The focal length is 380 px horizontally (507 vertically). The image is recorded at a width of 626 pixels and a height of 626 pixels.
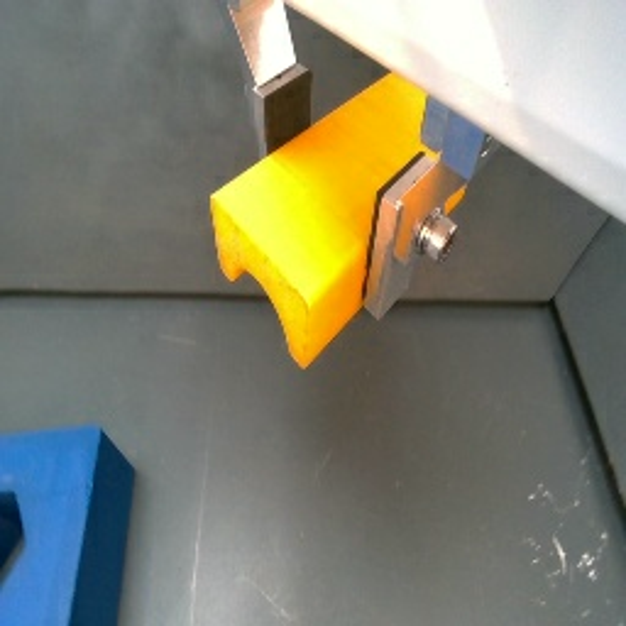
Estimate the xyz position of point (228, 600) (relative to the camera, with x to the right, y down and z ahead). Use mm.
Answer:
(-42, 115, 205)

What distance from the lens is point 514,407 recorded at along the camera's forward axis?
256 mm

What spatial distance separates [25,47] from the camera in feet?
0.84

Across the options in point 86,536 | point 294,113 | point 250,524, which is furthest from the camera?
point 250,524

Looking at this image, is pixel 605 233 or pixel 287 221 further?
pixel 605 233

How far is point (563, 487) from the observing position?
233mm

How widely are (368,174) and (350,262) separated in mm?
32

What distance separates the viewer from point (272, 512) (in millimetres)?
225

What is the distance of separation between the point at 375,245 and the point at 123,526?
0.19 m

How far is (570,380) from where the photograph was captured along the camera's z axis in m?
0.27

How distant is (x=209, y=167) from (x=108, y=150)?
0.07m

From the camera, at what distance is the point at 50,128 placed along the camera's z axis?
265mm

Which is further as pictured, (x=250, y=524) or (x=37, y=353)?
(x=37, y=353)

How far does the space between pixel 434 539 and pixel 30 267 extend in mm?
312

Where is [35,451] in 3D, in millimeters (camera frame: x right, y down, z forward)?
(-134, 51, 188)

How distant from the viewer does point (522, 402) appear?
0.846 feet

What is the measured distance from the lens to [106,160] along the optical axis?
268 mm

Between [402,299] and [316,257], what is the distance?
0.18 metres

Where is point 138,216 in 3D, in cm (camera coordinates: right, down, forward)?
(-12.1, -5.4, 27.5)

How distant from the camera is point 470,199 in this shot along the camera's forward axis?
271mm

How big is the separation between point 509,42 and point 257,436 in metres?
0.21

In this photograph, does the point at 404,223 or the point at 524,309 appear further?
the point at 524,309

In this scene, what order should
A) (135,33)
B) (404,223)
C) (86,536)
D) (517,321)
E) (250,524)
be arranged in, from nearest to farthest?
(404,223), (86,536), (250,524), (135,33), (517,321)
